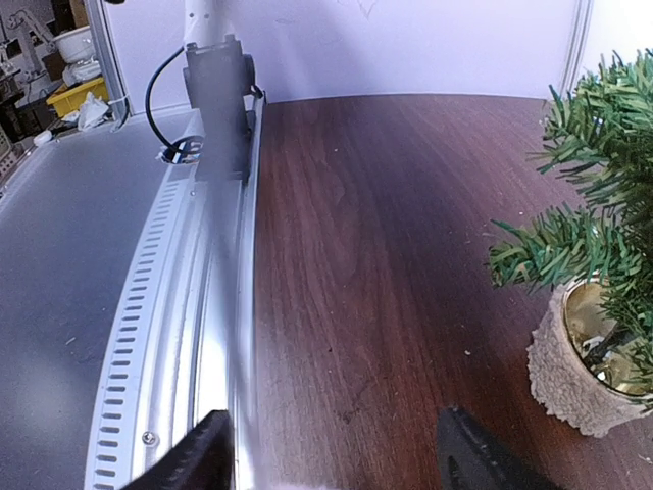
forward gap from the jaw tips along the tool axis to the tan pot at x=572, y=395 ... 46 mm
the tan pot left or right of hand ... right
